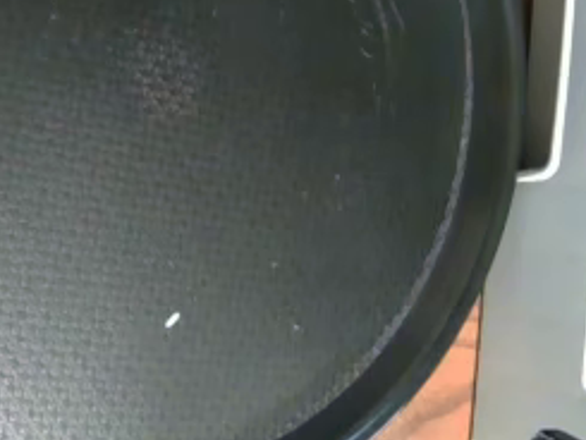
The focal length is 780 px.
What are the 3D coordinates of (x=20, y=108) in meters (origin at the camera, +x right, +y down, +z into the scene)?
(-0.101, -0.041, 0.274)

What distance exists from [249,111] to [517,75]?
141 millimetres

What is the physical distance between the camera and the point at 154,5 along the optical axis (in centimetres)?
30.2

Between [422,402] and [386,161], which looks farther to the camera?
[422,402]

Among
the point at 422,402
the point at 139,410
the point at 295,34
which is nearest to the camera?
the point at 139,410

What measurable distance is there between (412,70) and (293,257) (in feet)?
0.35

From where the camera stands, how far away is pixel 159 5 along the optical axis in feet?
1.00

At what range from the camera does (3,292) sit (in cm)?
27.4

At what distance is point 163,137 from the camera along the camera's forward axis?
30.9 cm

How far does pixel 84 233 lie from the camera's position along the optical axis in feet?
0.96

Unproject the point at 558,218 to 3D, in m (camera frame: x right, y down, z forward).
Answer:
(0.121, -0.001, 0.391)

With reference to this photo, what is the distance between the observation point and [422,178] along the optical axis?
1.265 ft

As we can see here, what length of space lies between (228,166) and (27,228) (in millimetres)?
89

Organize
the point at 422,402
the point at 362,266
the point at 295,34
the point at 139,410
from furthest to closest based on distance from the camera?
the point at 422,402 → the point at 362,266 → the point at 295,34 → the point at 139,410

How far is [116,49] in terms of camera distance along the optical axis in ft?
0.97

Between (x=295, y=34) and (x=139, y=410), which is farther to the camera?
(x=295, y=34)

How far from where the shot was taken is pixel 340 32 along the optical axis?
35.4 centimetres

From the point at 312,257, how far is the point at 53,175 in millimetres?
124

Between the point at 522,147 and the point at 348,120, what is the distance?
0.318 feet

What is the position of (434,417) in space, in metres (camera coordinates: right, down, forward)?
(0.068, 0.099, 0.411)

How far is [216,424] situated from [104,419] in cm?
5.1

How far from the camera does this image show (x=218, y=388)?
32.9cm

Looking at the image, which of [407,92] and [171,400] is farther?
[407,92]
